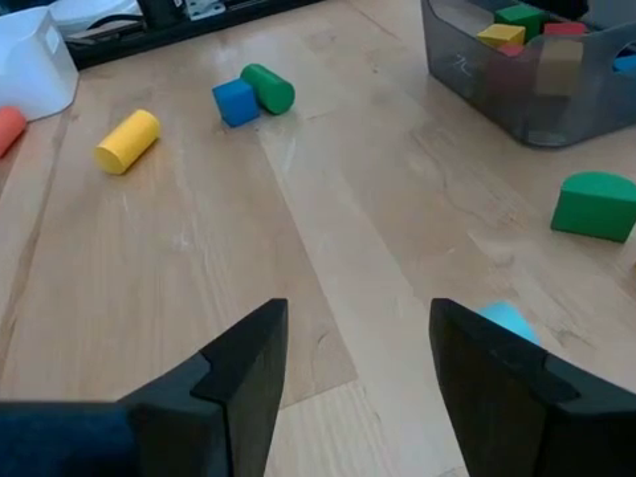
<question>Which is the closer of the two, point <334, 163> or point <282, 236>?</question>
<answer>Should be point <282, 236>.</answer>
<question>Is point <145, 32> set back farther from the camera than point <546, 64>?</question>
<answer>yes</answer>
<question>Estimate the camera's range to point <281, 153>.</question>
<answer>The depth is 356 mm.</answer>
<question>depth of point <32, 204></question>
<answer>The camera is 364 mm from point <32, 204>.</answer>
<question>Point <334, 163> is how far from point <281, 153>?</question>
<answer>50 mm</answer>
<question>Work out how far point <19, 213> is from the camera's viewpoint.</question>
<answer>It's 357 mm away.</answer>
<question>I'm wondering how far point <282, 236> is from point <546, 64>.</question>
<answer>195 mm</answer>
